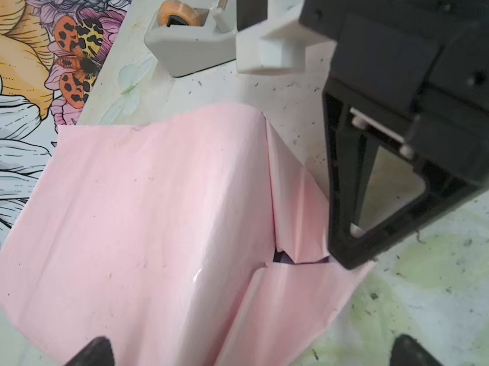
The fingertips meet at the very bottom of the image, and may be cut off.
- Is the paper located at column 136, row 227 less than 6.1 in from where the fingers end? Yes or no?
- Yes.
